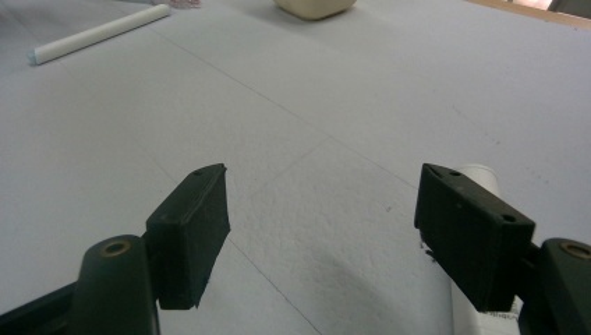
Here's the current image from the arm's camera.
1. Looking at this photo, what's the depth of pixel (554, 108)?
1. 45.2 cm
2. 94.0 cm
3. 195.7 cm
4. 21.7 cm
4
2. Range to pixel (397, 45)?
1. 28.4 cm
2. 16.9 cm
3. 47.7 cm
1
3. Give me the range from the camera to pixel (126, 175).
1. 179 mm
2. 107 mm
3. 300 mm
1
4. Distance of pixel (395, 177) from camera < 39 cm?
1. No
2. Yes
2
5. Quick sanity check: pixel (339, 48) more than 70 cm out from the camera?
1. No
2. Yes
1
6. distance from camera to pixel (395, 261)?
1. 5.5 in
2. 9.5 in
1
